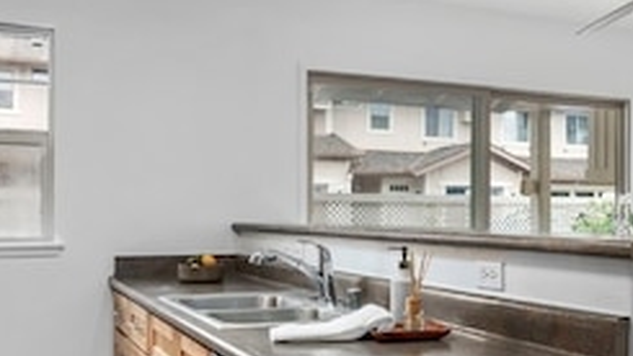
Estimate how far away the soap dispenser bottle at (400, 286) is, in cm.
230.1
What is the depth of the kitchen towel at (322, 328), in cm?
208.4
